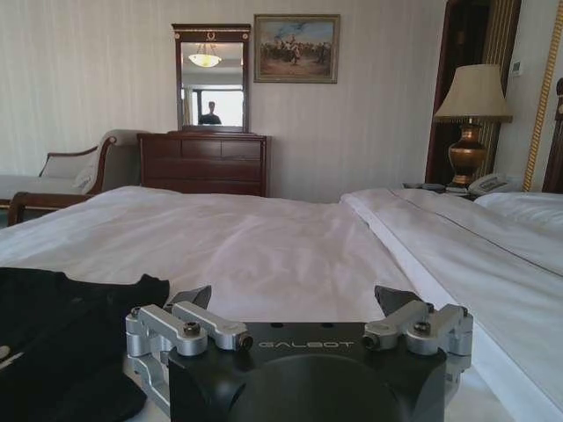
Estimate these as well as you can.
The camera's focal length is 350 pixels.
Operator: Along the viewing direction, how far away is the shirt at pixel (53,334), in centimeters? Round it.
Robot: about 42 centimeters
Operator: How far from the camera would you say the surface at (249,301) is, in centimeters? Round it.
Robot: about 59 centimeters
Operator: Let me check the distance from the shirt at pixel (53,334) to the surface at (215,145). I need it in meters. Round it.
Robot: about 2.69 meters
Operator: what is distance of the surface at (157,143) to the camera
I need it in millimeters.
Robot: about 3007 millimeters
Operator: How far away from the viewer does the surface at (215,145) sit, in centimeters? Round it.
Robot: about 299 centimeters
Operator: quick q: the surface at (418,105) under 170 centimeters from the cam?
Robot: no
